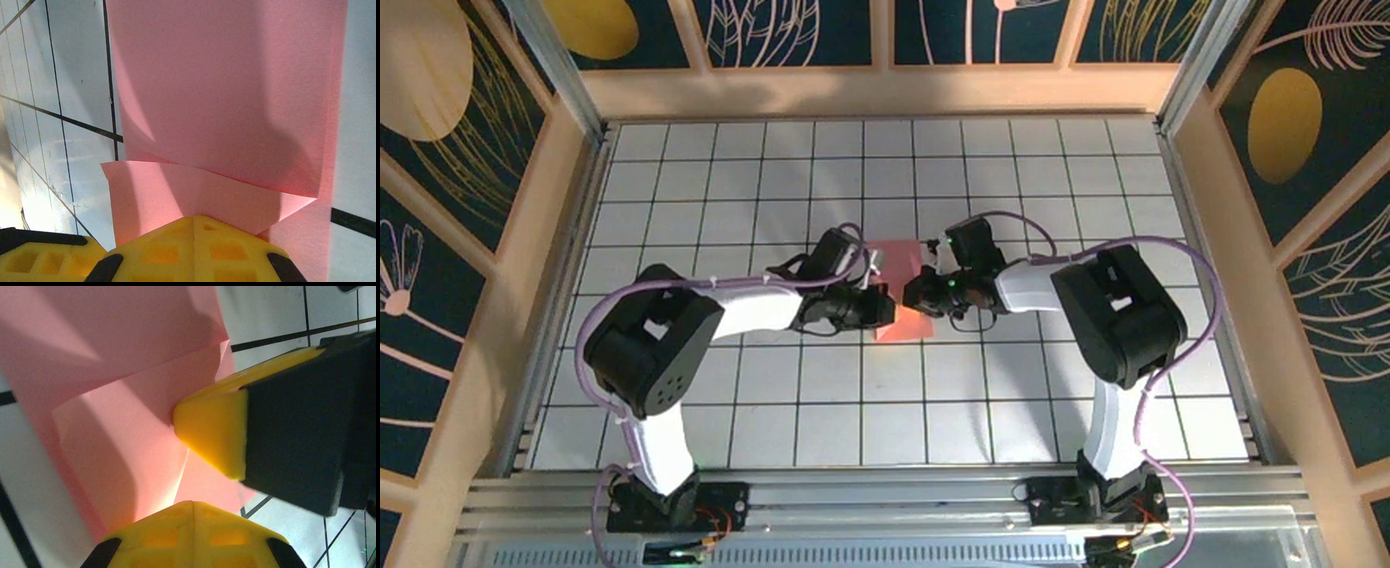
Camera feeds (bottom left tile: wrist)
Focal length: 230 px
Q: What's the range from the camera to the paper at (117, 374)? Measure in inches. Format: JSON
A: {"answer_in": 3.5}
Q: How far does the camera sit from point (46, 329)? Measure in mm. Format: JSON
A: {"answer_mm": 75}
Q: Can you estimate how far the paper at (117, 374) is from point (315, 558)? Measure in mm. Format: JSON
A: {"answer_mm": 235}
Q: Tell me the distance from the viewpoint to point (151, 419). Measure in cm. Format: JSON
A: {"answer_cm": 10.1}
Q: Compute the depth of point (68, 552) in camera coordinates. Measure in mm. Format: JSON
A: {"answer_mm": 85}
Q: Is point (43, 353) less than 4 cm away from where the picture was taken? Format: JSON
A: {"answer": false}
